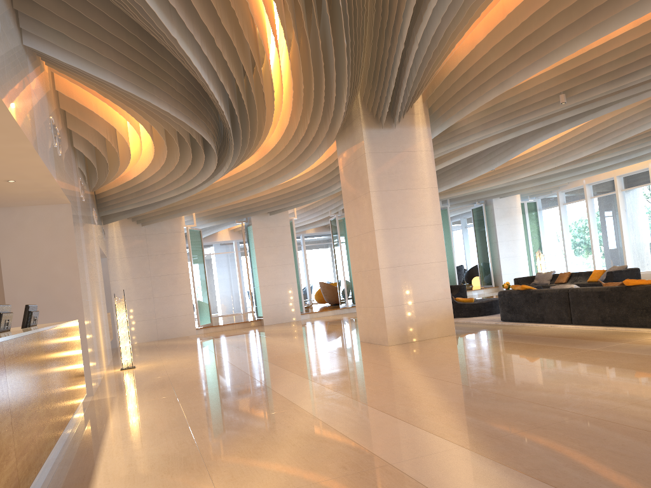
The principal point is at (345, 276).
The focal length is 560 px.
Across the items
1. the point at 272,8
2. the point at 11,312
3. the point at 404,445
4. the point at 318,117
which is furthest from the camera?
the point at 318,117

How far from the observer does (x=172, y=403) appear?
20.7 ft

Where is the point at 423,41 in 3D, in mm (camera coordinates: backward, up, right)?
(-6420, 2676, 889)

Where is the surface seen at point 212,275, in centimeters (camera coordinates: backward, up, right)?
(-2509, 5, -592)

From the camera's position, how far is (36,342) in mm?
3954

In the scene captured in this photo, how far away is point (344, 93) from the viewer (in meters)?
7.51

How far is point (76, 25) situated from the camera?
17.0 feet

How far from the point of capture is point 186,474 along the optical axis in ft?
12.0

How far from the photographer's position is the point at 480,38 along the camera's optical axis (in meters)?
7.09

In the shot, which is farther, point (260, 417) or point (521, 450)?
point (260, 417)

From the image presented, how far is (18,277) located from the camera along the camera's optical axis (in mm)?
7323

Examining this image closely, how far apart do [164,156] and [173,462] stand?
8013mm

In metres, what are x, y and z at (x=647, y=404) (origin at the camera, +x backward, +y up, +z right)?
(-4.01, -0.91, 2.15)

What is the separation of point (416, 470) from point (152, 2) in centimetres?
409

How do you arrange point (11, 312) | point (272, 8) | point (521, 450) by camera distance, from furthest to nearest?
1. point (272, 8)
2. point (11, 312)
3. point (521, 450)

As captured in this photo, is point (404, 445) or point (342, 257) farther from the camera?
point (342, 257)

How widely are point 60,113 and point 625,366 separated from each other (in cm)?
754

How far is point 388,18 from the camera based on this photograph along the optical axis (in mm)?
6082

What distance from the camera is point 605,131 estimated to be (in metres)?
12.6

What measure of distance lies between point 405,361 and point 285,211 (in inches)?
470

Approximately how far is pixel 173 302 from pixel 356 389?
12.8 metres

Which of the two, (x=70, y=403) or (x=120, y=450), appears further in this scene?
(x=70, y=403)

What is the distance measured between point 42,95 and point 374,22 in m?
3.76
